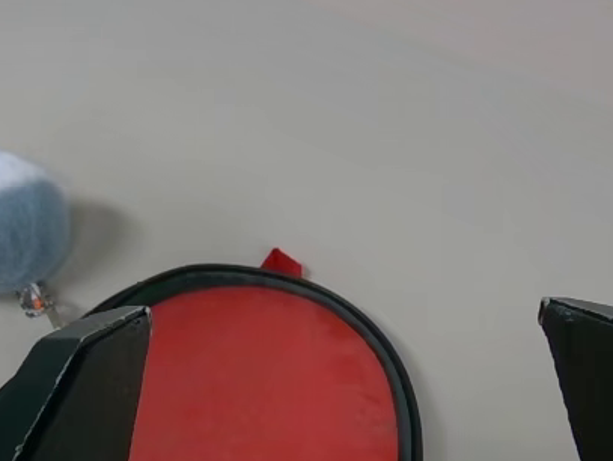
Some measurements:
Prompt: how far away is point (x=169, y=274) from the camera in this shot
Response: ~0.305m

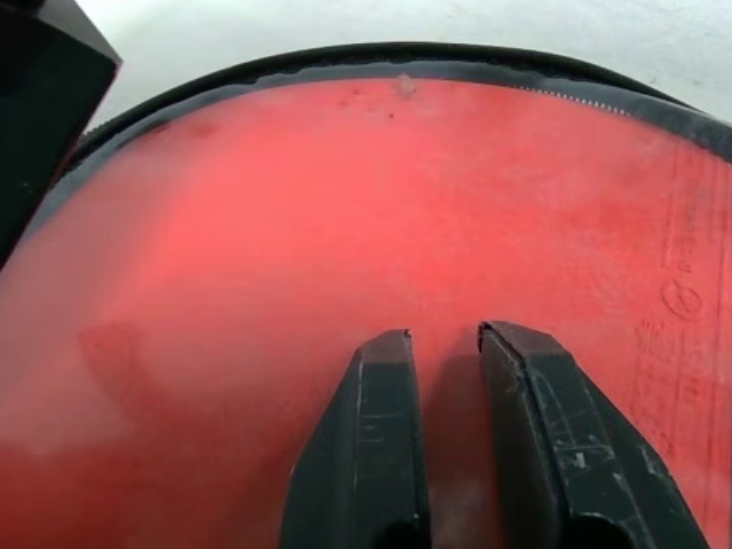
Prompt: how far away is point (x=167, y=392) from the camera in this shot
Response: ~0.111m

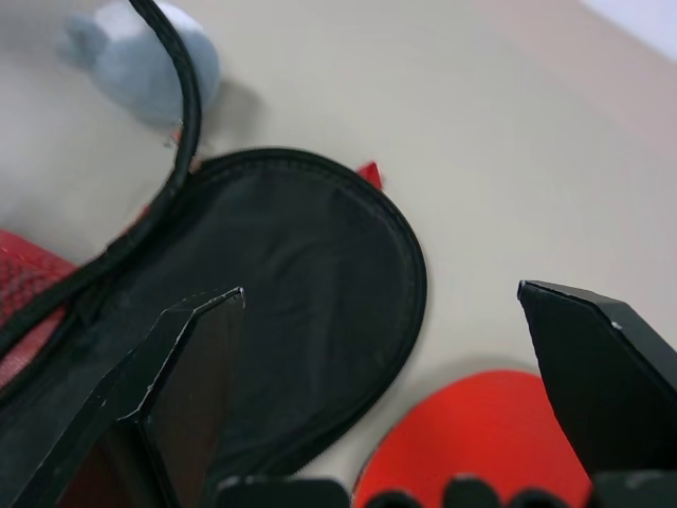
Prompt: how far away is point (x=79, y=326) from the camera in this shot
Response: ~0.215m

